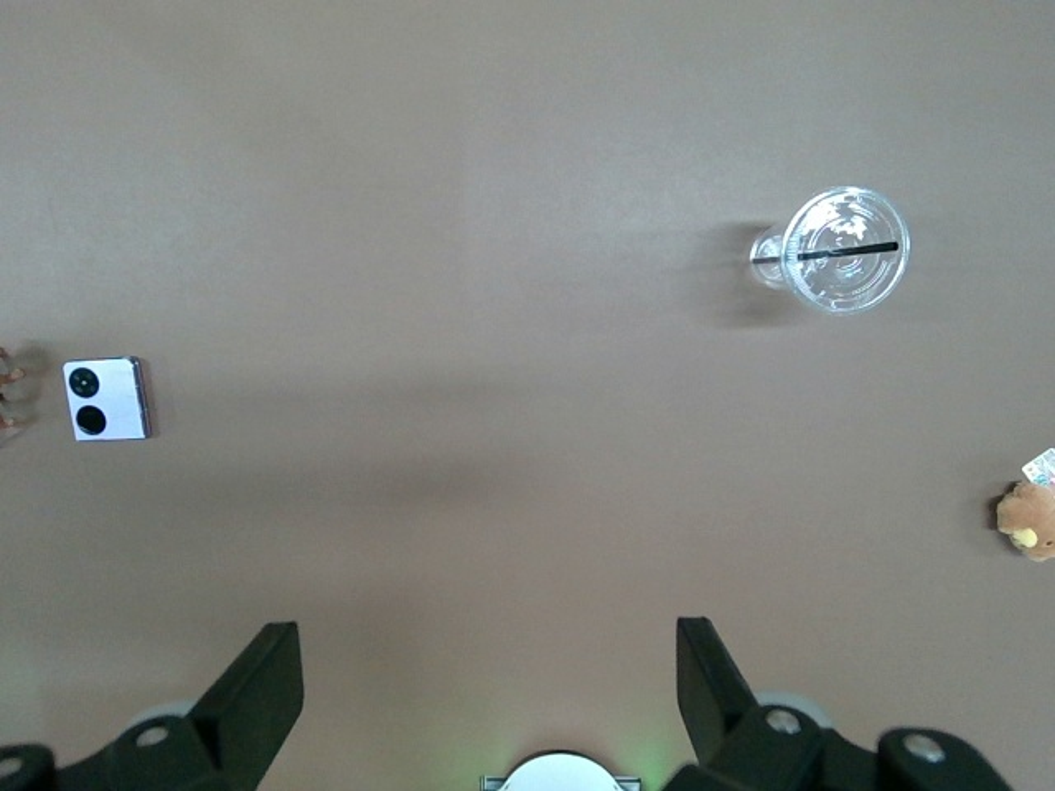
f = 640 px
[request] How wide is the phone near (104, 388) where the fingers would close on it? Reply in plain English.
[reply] The width across the phone near (104, 388) works out to 82 millimeters.
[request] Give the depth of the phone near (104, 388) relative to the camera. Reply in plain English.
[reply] The image puts the phone near (104, 388) at a depth of 654 millimeters.
